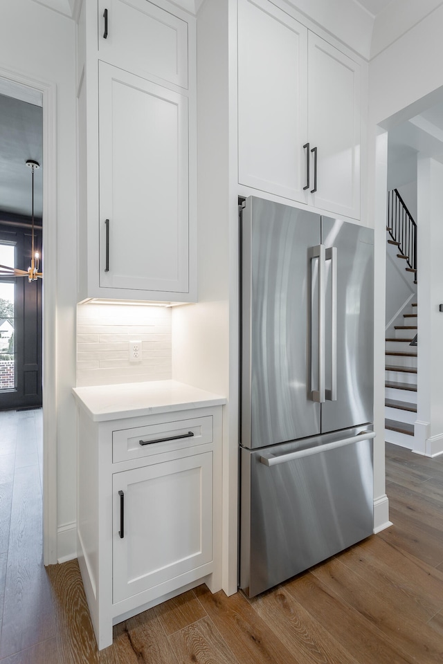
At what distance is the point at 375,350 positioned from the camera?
2092 mm

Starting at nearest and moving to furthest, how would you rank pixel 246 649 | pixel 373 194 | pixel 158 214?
1. pixel 246 649
2. pixel 158 214
3. pixel 373 194

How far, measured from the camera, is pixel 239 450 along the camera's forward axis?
1587mm

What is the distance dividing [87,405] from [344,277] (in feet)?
4.55

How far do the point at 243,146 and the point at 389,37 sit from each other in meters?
1.27

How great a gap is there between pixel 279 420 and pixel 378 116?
186 centimetres

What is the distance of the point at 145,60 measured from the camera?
5.48 feet

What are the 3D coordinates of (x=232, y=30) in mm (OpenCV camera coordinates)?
(48, -1345, 1551)

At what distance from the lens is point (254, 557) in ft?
4.99

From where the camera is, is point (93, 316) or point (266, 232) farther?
point (93, 316)

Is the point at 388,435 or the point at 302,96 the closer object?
the point at 302,96

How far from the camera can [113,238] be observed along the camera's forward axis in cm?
159

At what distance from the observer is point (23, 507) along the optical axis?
230 centimetres

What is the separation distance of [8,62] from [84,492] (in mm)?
2108

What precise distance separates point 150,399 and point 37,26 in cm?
195

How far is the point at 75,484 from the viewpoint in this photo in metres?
1.88

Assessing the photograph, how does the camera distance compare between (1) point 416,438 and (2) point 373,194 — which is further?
(1) point 416,438

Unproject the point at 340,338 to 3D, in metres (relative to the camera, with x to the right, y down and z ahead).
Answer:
(0.62, 0.03, 1.82)

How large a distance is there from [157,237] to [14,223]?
471 centimetres

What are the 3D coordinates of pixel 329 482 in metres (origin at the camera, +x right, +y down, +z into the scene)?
(0.55, 0.77, 1.78)

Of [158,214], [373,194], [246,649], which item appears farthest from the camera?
[373,194]

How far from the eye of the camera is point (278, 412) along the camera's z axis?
1585 millimetres

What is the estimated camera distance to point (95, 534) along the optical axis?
1.35 metres
